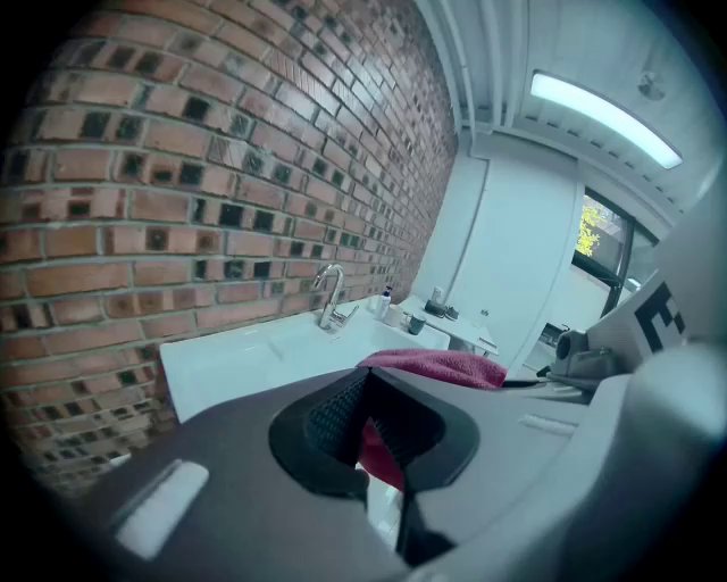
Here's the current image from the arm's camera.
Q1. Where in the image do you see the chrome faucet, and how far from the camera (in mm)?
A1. x=327, y=314, 599 mm

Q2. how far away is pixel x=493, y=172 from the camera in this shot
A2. It's 1269 mm away.

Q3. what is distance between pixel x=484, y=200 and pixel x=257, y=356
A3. My estimate is 2026 mm.

